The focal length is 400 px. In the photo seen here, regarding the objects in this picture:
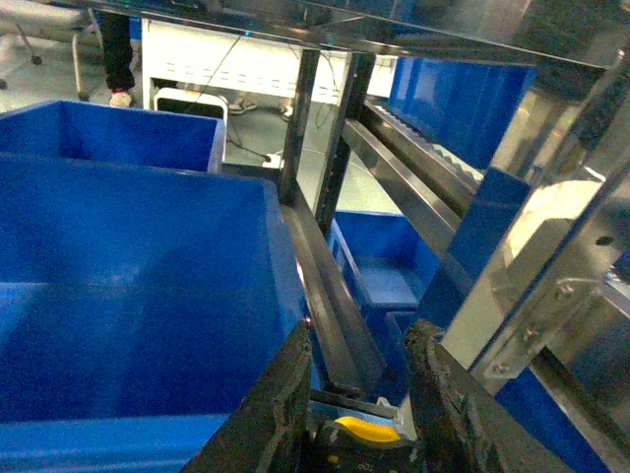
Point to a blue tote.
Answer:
(127, 245)

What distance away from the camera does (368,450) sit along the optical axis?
0.082 m

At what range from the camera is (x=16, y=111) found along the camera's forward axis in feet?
2.236

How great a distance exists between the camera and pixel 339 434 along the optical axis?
3.24 inches

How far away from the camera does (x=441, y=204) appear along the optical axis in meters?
0.491

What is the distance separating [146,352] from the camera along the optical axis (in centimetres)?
44.8

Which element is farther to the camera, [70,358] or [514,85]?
[514,85]

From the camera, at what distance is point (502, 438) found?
0.063 m

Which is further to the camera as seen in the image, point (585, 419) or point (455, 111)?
point (455, 111)

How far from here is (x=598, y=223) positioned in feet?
0.862

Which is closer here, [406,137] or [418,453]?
[418,453]

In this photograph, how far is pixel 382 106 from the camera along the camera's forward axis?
3.213 feet

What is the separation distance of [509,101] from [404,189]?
0.192 meters

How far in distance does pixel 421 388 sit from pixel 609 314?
28.2cm

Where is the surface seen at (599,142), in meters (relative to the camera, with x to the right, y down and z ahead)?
(0.170, -0.062, 0.237)

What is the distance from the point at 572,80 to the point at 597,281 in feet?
0.589

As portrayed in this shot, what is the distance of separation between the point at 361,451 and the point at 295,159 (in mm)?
925

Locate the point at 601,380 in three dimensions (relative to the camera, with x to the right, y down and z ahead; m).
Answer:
(0.210, 0.102, 0.290)
